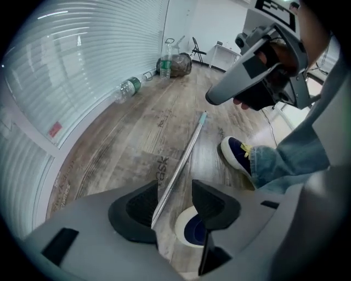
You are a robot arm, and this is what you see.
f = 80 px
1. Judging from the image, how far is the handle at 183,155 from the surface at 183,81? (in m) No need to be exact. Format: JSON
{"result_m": 0.69}
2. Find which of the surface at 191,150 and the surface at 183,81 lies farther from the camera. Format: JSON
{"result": "surface at 183,81"}
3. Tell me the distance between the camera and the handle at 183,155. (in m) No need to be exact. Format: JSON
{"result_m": 0.24}
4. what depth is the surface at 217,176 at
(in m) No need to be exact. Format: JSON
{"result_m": 0.22}
